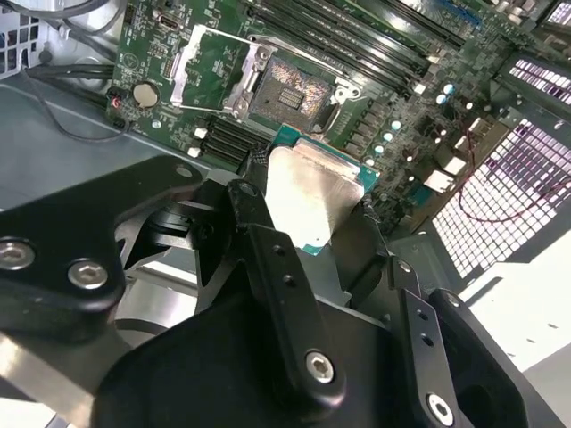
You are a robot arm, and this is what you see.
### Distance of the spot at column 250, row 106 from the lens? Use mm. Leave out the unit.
304

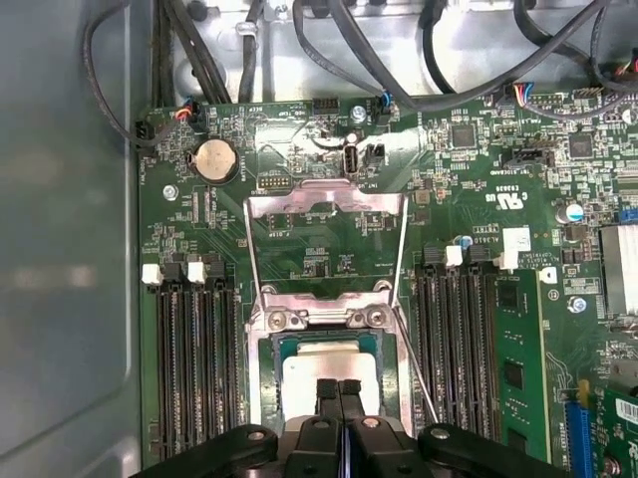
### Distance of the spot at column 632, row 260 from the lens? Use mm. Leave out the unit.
179

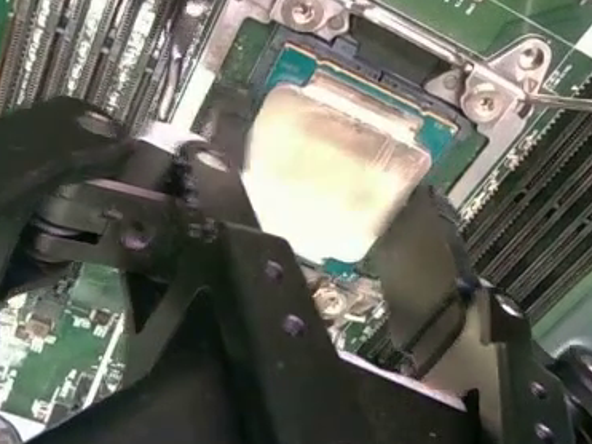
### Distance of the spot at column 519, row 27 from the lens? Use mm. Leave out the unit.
137

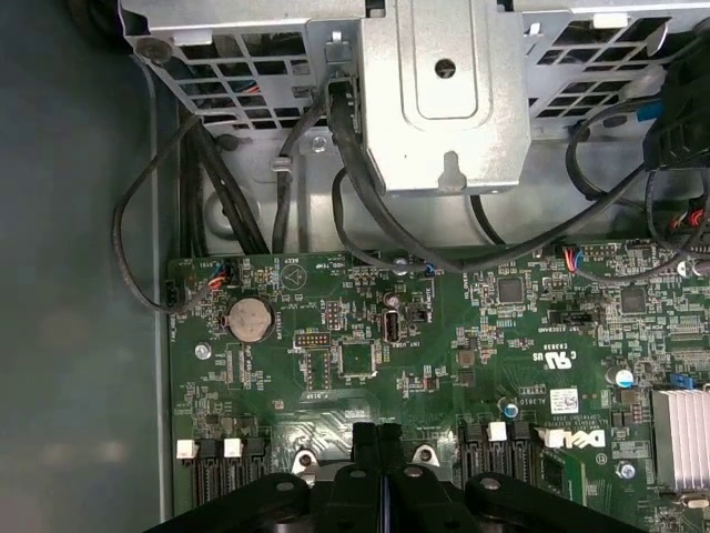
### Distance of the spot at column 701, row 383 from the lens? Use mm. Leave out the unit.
204

